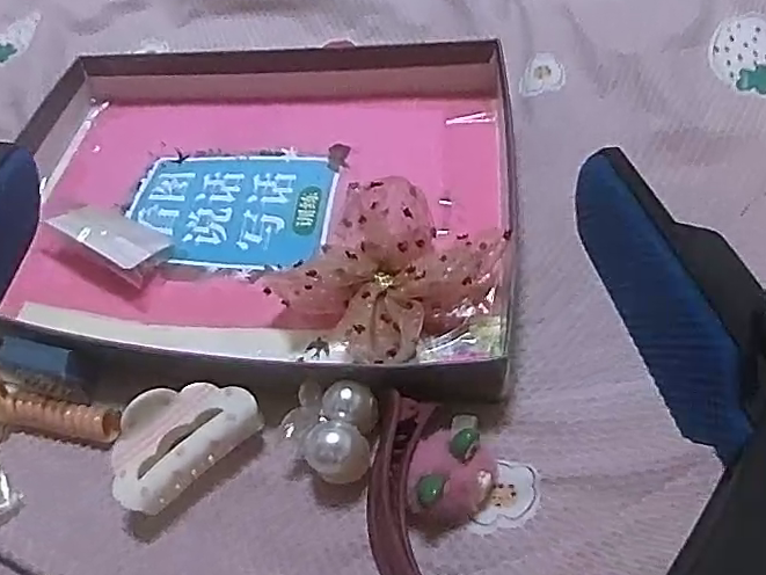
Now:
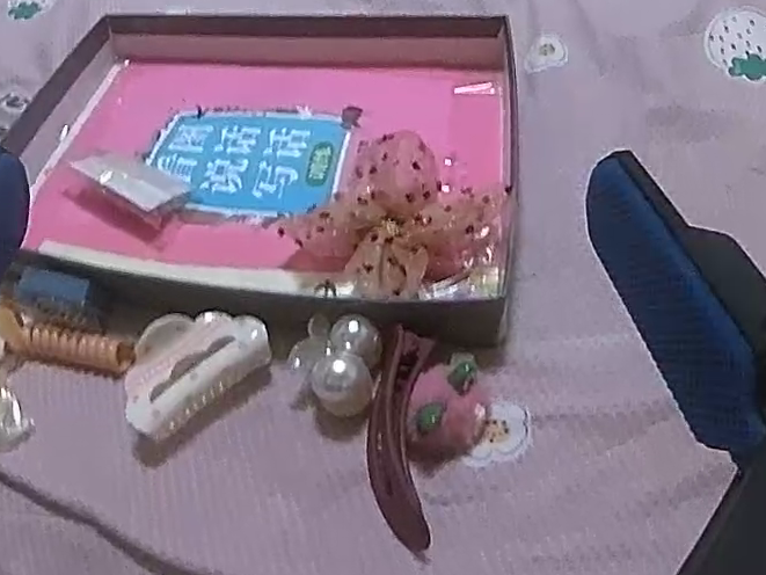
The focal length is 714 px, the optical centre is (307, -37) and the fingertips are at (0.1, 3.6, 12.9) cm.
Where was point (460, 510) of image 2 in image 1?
out of view
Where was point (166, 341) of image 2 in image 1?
[151, 414]
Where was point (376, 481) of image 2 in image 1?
[378, 552]
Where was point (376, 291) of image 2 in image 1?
[369, 353]
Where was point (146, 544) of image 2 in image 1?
out of view
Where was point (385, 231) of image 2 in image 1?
[377, 285]
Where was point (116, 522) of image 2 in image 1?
out of view
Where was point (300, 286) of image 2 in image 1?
[290, 348]
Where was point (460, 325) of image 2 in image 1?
[461, 385]
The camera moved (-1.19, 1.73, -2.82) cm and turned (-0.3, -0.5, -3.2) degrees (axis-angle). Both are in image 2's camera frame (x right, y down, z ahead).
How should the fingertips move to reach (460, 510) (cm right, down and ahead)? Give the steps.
Match in image 1: out of view, so can't triangulate
Depth by eye ≈ 21.7 cm
Right of the camera ≈ 6.1 cm
Down from the camera ≈ 21.8 cm
Offset = (right, down, depth) - fingertips = (6.1, 21.8, 21.7) - (0.1, 3.6, 12.9) = (6.0, 18.2, 8.8) cm
Between the fingers? no
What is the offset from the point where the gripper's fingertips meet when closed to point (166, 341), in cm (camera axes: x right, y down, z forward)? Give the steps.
Match in image 1: (151, 414)
Lens distortion: too large to triangulate
Depth by eye ≈ 28.7 cm
Right of the camera ≈ -6.4 cm
Down from the camera ≈ 17.2 cm
Offset = (right, down, depth) - fingertips = (-6.4, 17.2, 28.7) - (0.1, 3.6, 12.9) = (-6.5, 13.6, 15.8) cm
Between the fingers? no
